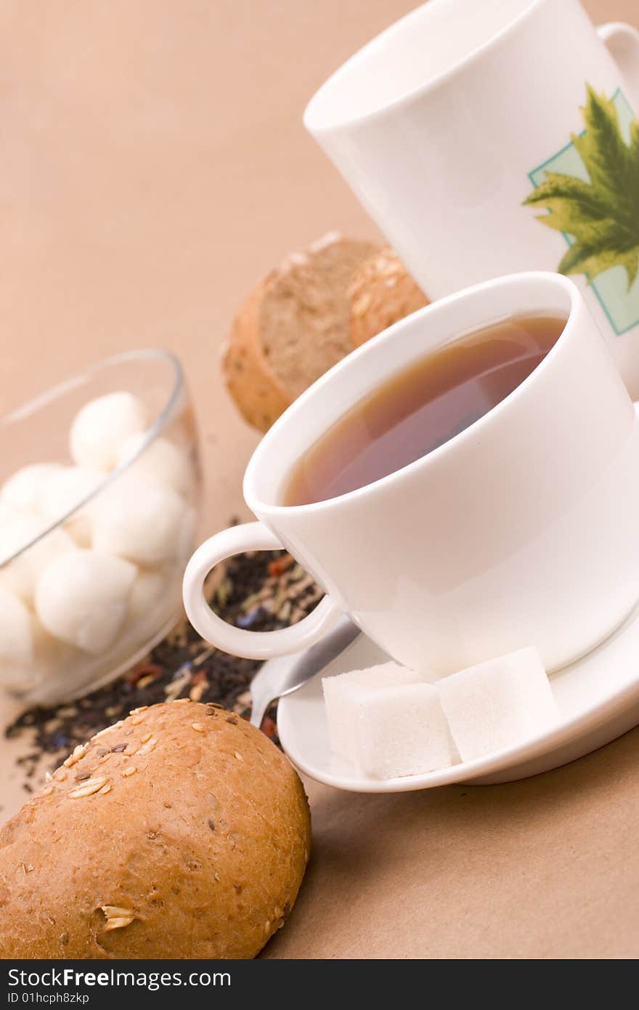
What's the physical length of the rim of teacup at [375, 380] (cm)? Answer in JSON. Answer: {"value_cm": 8.4}
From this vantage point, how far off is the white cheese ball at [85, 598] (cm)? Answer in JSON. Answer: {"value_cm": 48.3}
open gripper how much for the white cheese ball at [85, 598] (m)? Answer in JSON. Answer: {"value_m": 0.025}
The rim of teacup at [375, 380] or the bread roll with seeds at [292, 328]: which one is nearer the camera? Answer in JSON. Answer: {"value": "rim of teacup"}
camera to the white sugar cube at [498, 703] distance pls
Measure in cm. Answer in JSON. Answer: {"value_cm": 35.1}
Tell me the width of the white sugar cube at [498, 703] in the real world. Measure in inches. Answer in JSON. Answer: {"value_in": 0.8}
